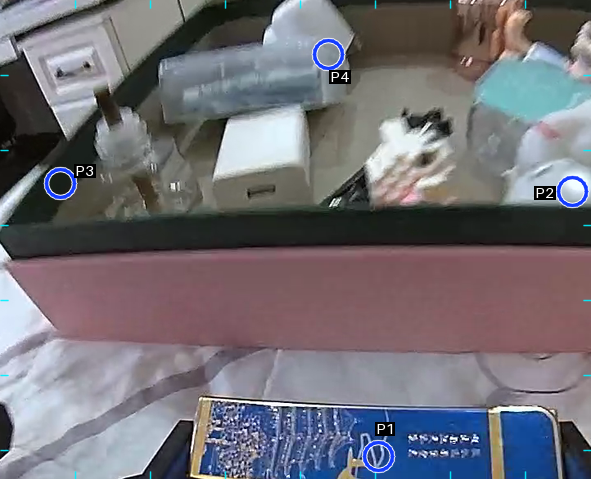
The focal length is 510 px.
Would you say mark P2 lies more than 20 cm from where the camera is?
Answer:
No.
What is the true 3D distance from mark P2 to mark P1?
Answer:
Best guess: 9.4 cm.
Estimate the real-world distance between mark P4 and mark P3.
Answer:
It comes to 14.3 cm.
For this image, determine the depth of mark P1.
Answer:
Looks like 9.0 cm.
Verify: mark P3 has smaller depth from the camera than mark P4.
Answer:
Yes.
